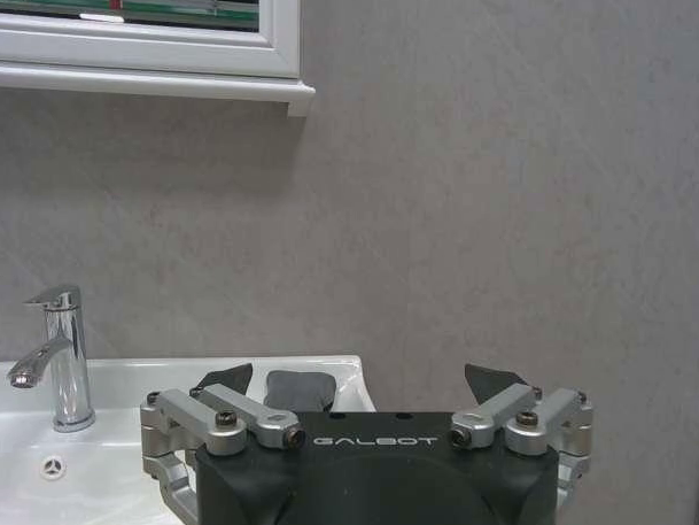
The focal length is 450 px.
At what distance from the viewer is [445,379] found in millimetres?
751

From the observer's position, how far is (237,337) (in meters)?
0.68

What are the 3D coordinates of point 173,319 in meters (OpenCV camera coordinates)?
(-0.264, 0.087, 0.663)

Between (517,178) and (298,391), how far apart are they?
47.6 cm

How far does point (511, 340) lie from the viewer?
76.1 cm

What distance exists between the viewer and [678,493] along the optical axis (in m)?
0.85

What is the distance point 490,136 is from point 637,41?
0.29 metres

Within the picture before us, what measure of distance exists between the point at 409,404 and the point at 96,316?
0.51m

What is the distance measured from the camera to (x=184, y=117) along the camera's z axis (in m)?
0.63

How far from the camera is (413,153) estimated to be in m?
0.70

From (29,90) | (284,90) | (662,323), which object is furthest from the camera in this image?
(662,323)

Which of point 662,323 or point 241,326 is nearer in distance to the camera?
point 241,326

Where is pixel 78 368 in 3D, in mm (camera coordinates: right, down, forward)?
(-357, 139, 574)

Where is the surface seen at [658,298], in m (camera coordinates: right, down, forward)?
(0.546, 0.063, 0.796)

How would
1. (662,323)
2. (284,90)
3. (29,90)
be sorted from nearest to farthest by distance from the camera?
1. (284,90)
2. (29,90)
3. (662,323)

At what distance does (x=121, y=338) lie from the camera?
0.65 m

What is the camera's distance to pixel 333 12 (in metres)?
0.65

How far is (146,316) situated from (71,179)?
22.0 cm

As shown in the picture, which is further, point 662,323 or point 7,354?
point 662,323

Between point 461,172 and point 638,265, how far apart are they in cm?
36.3

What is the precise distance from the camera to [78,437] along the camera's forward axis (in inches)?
22.20

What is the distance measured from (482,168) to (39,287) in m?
0.69
